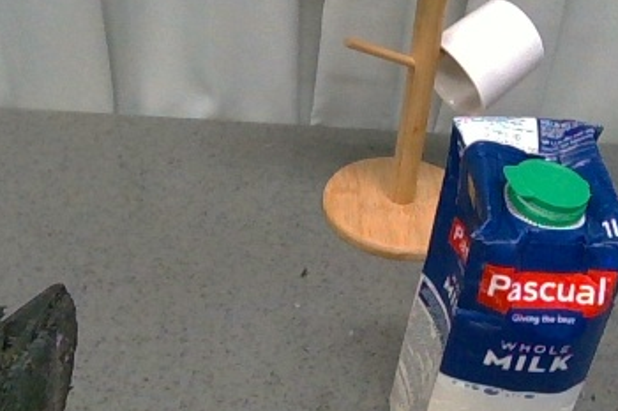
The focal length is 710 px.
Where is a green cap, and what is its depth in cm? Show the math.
Position in the image: (550, 194)
Endpoints: (507, 181), (584, 206)
Span in the image = √((584 - 507)² + (206 - 181)²) = 81 px
True span ≈ 3.0 cm
Distance from the camera = focal length · true span / span in the image = 710 · 3.0 / 81 = 26.3 cm
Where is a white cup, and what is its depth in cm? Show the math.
Position in the image: (489, 48)
Endpoints: (455, 24), (511, 87)
Span in the image = √((511 - 455)² + (87 - 24)²) = 84 px
True span ≈ 6.3 cm
Distance from the camera = focal length · true span / span in the image = 710 · 6.3 / 84 = 53.2 cm
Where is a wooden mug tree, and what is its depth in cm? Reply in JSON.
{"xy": [380, 200], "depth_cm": 58.8}
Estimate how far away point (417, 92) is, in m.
0.524
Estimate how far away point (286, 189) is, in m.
0.614
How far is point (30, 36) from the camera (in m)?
0.670
